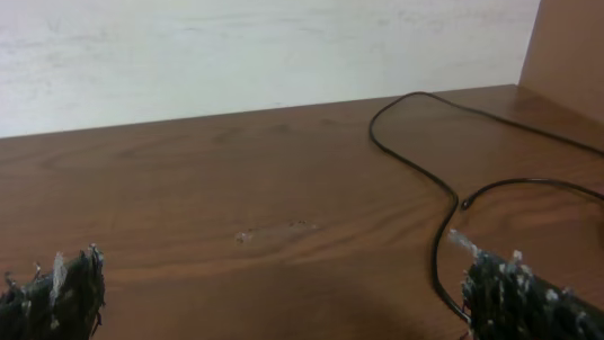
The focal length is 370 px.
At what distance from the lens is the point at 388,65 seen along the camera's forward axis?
63.2 cm

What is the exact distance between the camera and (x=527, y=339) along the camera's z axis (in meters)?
0.07

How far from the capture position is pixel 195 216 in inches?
15.18

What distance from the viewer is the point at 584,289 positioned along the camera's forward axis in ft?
1.01

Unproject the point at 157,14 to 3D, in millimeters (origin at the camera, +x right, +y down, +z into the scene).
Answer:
(-211, -227, 510)

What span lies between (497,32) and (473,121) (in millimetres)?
192

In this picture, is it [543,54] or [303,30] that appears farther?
[543,54]

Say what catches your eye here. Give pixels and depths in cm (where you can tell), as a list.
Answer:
- black cable (428,175)
- raised wooden side panel (595,26): 54.9 cm

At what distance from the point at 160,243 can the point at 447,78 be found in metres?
0.56

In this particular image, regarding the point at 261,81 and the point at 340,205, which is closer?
the point at 340,205

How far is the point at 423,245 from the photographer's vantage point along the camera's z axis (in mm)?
348

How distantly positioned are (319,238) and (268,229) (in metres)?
0.05

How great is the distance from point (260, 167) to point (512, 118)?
0.40 metres

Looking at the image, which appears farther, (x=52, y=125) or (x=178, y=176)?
(x=52, y=125)

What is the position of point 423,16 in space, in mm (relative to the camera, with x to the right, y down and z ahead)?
(196, -250, 599)

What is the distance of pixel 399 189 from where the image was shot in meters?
0.42

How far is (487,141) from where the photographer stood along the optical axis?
1.693 feet

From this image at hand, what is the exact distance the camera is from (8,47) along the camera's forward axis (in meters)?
0.49
